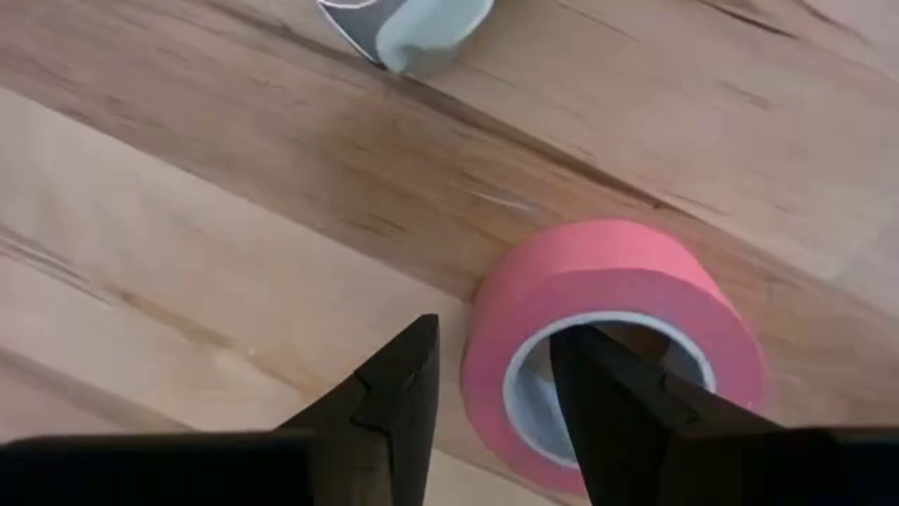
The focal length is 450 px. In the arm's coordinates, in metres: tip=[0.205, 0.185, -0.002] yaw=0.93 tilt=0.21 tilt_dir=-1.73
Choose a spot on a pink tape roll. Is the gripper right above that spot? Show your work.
Pink tape roll: pixel (597, 271)
Where the gripper would land: (501, 330)
Offset right in the picture ≈ 0.018 m
Offset up in the picture ≈ 0.025 m
Picture right, in the arm's axes = (cos(yaw), sin(yaw)) = (cos(0.93), sin(0.93)) = (0.598, 0.802)
Picture up, in the arm's axes = (-sin(yaw), cos(yaw)) = (-0.802, 0.598)
Move = offset right × picture right + offset up × picture up = 0.018 × (0.598, 0.802) + 0.025 × (-0.802, 0.598) = (-0.009, 0.029) m
New position = tip + move = (0.205, 0.185) + (-0.009, 0.029) = (0.196, 0.214) m
Distance to move = √((-0.009)² + 0.029²) = 0.030 m
Lined up (within 0.02 m)? 0.030 ≥ 0.02, so no
